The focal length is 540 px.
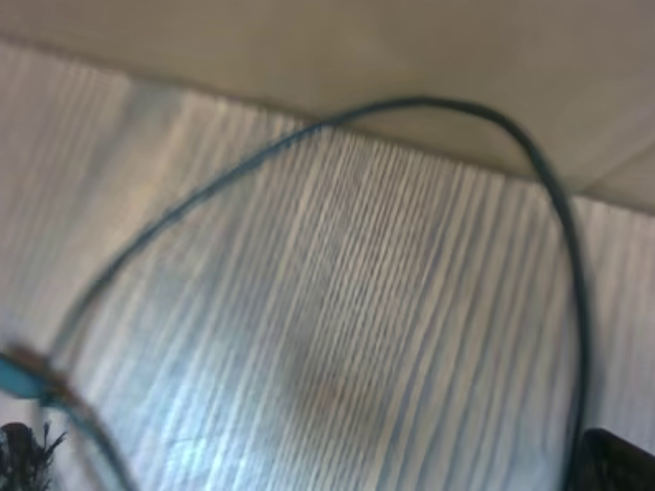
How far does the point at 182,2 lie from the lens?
0.190m

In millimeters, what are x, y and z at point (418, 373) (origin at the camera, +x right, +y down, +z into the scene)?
(39, 56, 233)

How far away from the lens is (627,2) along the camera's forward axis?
13.7 centimetres

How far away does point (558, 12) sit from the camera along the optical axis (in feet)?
0.484

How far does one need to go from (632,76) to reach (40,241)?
24.9 centimetres

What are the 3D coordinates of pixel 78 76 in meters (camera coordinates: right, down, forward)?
(-0.125, -0.085, 0.266)

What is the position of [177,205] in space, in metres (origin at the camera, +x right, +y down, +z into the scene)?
(-0.071, -0.019, 0.251)

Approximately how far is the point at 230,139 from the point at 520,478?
19.9 cm

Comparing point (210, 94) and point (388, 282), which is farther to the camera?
point (210, 94)

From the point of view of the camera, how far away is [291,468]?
22.6cm

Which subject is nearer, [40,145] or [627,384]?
[627,384]

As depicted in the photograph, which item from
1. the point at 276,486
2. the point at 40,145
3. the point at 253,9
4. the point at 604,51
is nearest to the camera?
the point at 604,51

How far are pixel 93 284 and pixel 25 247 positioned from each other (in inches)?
1.52

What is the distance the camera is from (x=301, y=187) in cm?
25.2

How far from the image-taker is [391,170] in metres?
0.252

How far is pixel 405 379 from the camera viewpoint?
0.232 metres

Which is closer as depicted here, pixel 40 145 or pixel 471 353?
pixel 471 353

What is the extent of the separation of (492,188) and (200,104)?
0.476ft

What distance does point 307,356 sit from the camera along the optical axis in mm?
235

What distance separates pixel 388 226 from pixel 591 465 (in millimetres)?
164

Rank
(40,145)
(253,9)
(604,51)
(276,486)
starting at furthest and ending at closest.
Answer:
(40,145) → (276,486) → (253,9) → (604,51)

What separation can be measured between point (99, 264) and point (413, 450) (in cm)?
16.4

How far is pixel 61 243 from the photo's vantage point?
0.249m
